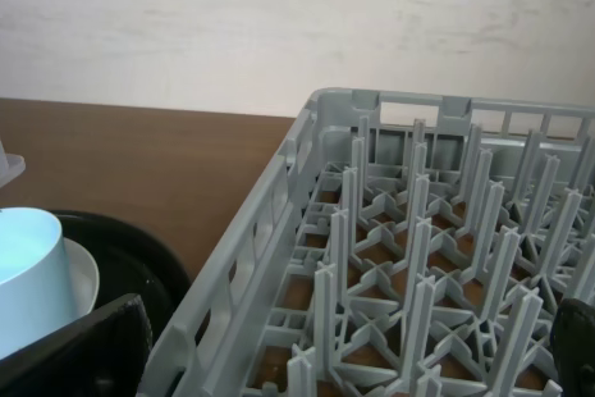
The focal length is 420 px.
Q1. keeping the gripper still, which horizontal direction in the frame should the pale round plate at (85, 275) go to line up with it?
A1. right

Q2. Sideways direction to move the gripper toward the blue cup at (5, 287)?
A2. left

Q3. The blue cup at (5, 287) is the goal; which way does the pale round plate at (85, 275) move relative to the camera: farther or closer?
A3. closer

